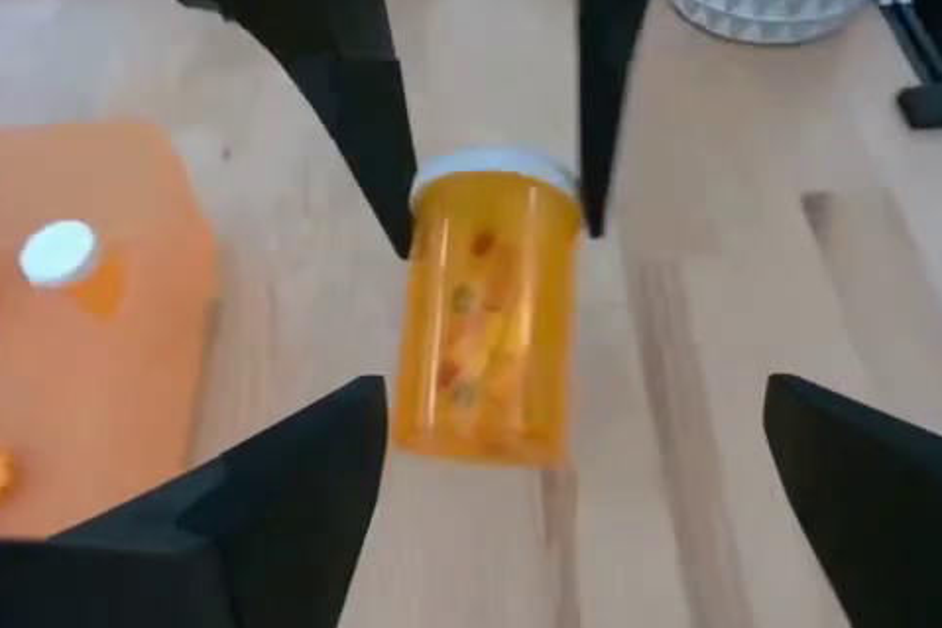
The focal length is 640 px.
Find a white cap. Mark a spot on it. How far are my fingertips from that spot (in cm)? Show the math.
Where the fingertips would meet: at (581, 406), depth ≈ 11.0 cm
White cap: at (59, 251), depth ≈ 23.2 cm
Ahead = object depth − fingertip depth = 23.2 − 11.0 = 12.2 cm
Right of the fingertips ≈ -18.1 cm
Down from the fingertips ≈ -3.5 cm
Total distance = √(ahead² + right² + down²) = √(12.2² + (-18.1)² + (-3.5)²) = 22.1 cm
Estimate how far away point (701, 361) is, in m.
0.271
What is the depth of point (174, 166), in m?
0.265
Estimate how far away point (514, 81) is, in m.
0.359
